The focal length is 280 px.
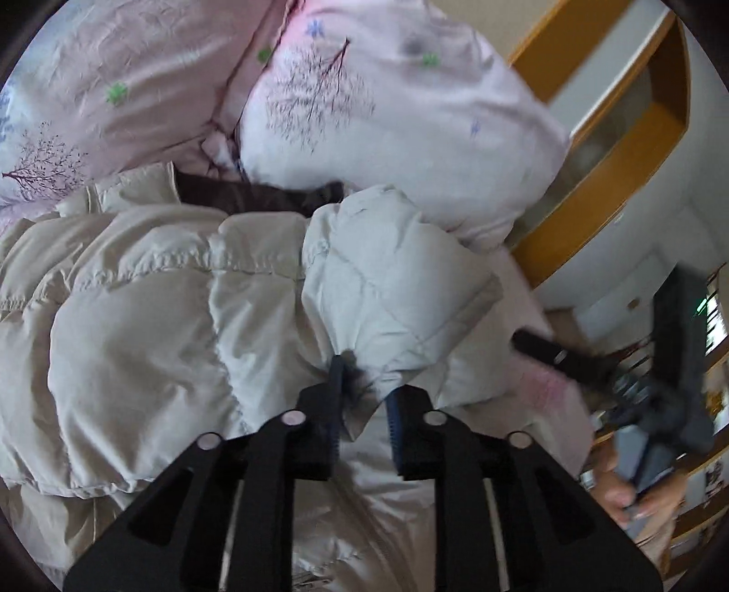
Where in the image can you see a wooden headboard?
[606, 182]

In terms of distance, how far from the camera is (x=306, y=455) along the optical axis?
0.064 m

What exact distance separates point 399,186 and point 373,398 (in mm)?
313

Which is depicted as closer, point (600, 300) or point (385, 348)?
point (385, 348)

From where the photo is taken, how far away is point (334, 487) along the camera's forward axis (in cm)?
14.2

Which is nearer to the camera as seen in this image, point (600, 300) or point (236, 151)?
point (236, 151)

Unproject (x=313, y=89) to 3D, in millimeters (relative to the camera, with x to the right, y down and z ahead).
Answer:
(-56, -238, 251)

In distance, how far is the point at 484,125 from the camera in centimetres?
30.4

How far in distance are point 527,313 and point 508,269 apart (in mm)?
117

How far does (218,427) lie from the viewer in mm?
114

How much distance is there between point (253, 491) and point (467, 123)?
1.340ft

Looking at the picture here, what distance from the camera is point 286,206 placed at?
0.289 meters

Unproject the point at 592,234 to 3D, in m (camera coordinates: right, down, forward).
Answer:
(1.337, -0.363, 1.185)

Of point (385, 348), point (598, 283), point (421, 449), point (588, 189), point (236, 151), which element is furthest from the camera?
point (598, 283)

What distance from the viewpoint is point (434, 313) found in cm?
9.1

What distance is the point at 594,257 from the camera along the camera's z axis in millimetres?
1482

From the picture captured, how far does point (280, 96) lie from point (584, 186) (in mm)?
1766

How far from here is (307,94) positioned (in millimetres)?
254
